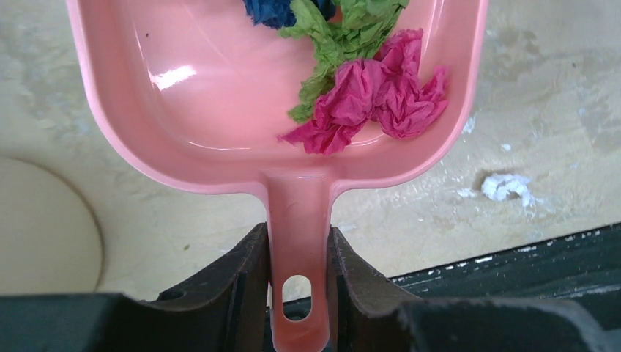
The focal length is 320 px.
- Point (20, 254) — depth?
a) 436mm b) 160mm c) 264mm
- c
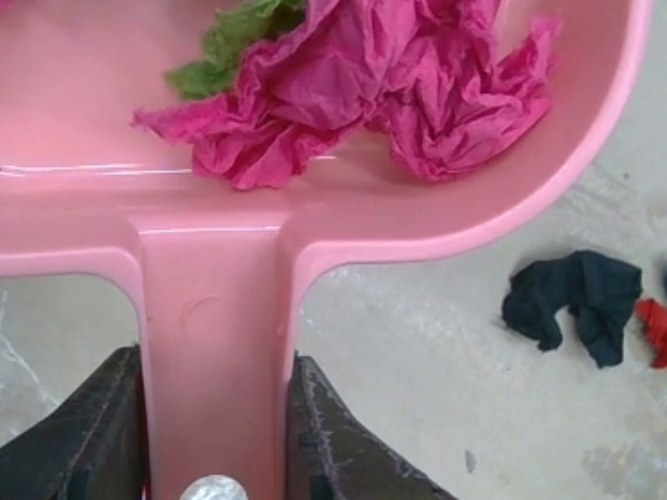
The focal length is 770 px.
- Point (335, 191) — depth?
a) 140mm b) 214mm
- a
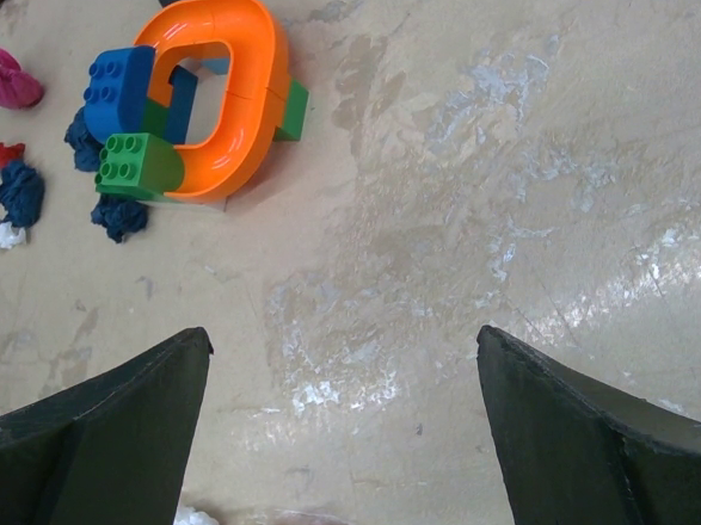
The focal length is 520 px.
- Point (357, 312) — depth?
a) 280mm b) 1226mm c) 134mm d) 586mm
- a
